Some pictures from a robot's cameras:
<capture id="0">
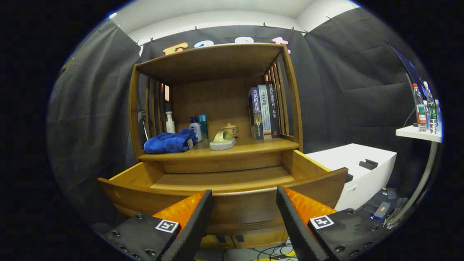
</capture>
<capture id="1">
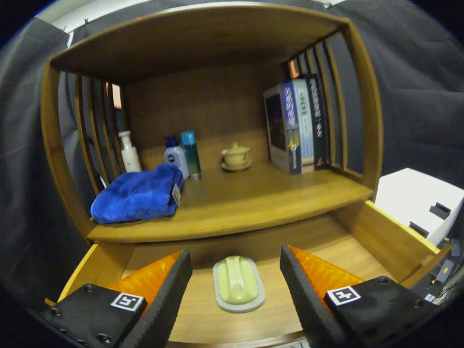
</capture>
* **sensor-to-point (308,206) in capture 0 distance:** 3.4 inches
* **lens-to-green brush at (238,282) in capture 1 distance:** 10.1 inches
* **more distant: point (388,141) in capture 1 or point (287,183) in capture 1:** Point (388,141) in capture 1
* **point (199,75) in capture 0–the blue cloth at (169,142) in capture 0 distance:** 16.8 inches
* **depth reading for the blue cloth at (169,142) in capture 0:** 17.3 inches
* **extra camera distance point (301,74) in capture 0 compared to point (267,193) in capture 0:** 34.3 inches
